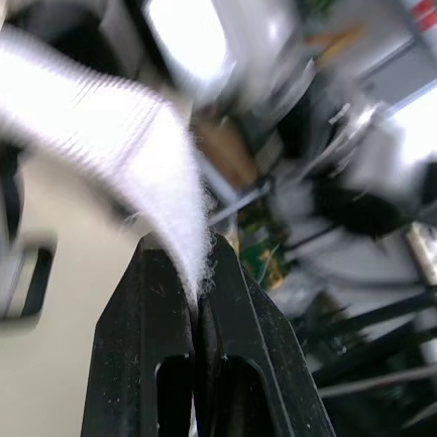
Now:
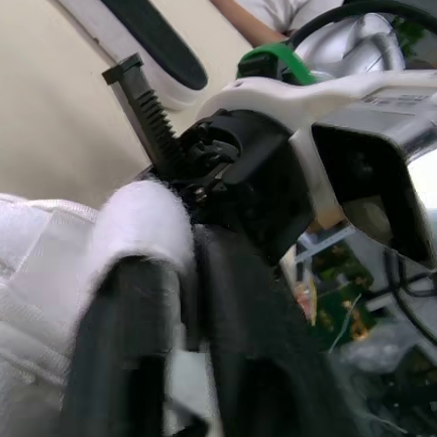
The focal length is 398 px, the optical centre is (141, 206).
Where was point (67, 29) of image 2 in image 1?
out of view
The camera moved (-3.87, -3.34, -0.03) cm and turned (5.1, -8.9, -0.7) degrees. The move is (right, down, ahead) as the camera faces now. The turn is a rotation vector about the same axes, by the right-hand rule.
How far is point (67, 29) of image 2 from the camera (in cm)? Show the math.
Same point in image 1: out of view, so can't triangulate
Depth by eye ≈ 28.4 cm
